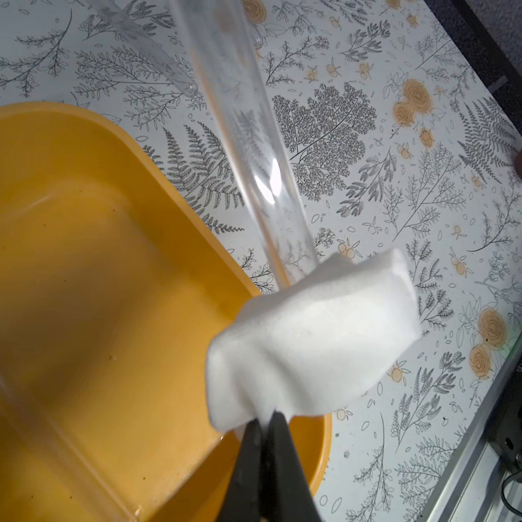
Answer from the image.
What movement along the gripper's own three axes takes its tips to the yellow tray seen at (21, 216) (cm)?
15.7 cm to the left, 2.5 cm up and 12.0 cm forward
